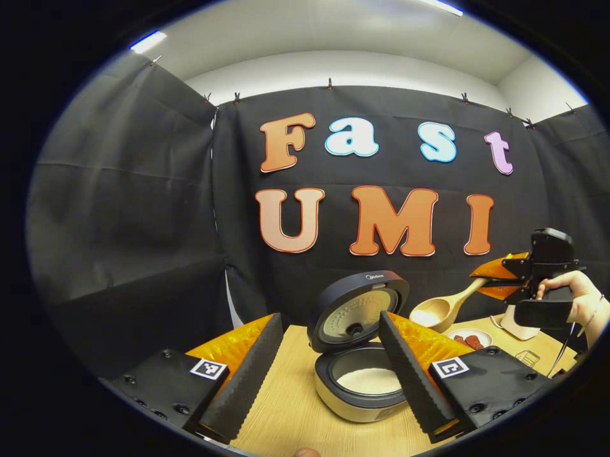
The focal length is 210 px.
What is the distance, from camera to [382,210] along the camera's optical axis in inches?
28.77

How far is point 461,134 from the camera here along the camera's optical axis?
62.8 cm

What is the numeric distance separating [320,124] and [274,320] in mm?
893

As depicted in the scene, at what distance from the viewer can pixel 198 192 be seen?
2.709ft

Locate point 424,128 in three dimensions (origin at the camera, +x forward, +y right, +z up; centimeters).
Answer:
(66.9, 50.3, 50.2)

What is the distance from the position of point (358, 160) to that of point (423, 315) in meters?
0.686

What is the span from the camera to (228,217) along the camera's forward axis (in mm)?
929

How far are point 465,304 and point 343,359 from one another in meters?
0.702

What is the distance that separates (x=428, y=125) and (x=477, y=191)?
1.294 feet

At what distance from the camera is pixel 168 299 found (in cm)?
57.3

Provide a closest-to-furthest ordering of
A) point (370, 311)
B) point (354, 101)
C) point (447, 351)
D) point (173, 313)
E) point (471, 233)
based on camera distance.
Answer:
point (447, 351), point (370, 311), point (173, 313), point (471, 233), point (354, 101)

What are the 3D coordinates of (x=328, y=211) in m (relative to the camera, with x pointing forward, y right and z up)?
(0.793, 0.091, 0.076)

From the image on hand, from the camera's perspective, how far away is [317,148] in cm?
79.8

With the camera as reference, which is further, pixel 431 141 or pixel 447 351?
pixel 431 141

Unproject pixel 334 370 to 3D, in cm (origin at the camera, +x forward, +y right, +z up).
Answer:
(32.9, 5.2, -34.3)

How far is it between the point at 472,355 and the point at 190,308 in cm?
88.7

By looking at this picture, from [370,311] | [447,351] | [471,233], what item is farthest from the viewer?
[471,233]

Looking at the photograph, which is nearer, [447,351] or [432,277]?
[447,351]

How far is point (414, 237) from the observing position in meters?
0.704

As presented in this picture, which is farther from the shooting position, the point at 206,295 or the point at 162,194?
the point at 206,295

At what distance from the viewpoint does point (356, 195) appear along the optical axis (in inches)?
29.66

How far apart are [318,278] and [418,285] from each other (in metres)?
0.429

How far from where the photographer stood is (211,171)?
0.915 metres
